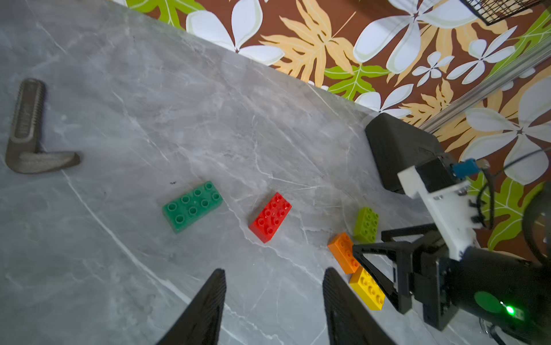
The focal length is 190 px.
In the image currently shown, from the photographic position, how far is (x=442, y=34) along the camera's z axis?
1.559 ft

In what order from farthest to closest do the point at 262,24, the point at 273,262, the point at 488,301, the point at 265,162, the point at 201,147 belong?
1. the point at 262,24
2. the point at 265,162
3. the point at 201,147
4. the point at 273,262
5. the point at 488,301

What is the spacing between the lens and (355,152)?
1.549ft

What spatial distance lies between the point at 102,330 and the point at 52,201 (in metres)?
0.129

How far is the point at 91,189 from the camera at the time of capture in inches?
8.47

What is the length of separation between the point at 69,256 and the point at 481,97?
994 millimetres

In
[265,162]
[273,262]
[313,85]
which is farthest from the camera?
[313,85]

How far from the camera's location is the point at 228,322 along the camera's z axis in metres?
0.213

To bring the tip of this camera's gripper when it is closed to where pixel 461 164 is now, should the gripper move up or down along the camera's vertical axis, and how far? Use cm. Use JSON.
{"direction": "up", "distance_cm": 5.6}

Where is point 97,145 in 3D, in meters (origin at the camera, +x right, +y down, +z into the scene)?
(-0.218, -0.029, 0.238)

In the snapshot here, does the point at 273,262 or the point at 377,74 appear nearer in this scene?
the point at 273,262

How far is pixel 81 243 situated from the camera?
191 millimetres

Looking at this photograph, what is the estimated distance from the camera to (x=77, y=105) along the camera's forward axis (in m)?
0.249

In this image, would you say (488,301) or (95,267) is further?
(95,267)

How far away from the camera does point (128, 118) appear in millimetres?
270

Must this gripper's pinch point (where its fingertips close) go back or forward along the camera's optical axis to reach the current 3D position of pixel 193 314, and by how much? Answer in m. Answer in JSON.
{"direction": "back", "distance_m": 0.029}

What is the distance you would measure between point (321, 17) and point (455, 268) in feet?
1.576

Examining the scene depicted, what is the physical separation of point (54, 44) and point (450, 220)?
0.534m

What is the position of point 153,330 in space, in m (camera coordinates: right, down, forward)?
(-0.116, 0.143, 0.185)

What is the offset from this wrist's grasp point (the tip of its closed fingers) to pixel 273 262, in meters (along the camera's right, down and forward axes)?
(-0.002, 0.067, 0.168)

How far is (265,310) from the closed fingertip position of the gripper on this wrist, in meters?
0.175

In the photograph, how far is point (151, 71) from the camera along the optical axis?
32.3cm

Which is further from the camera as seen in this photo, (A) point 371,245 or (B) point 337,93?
(B) point 337,93

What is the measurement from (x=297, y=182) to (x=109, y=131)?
282 millimetres

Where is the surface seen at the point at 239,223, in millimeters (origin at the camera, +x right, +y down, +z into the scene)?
(-48, 69, 269)

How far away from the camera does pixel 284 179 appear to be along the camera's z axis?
34.0 cm

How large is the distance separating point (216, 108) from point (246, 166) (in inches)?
4.59
